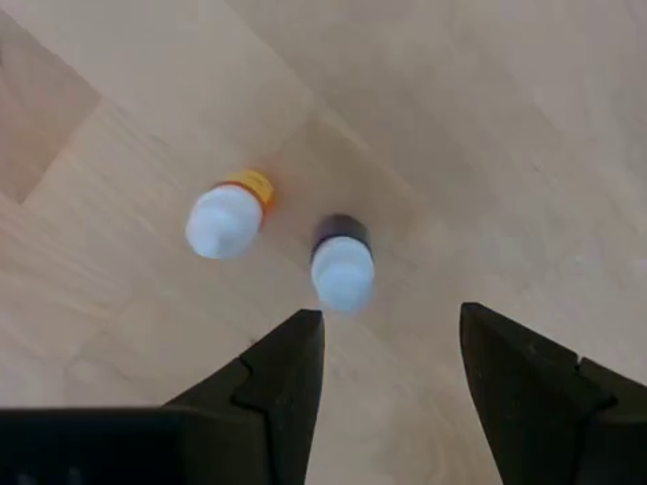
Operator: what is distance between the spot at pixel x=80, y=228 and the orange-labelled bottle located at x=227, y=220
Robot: approx. 72 mm
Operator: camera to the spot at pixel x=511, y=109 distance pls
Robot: approx. 135 mm
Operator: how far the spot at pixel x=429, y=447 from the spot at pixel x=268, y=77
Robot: approx. 156 mm
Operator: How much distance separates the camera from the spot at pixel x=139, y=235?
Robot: approx. 151 mm
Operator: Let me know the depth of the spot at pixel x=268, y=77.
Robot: approx. 134 mm
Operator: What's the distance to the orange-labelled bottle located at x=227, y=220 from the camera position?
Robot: approx. 108 mm
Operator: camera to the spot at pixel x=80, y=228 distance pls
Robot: approx. 151 mm
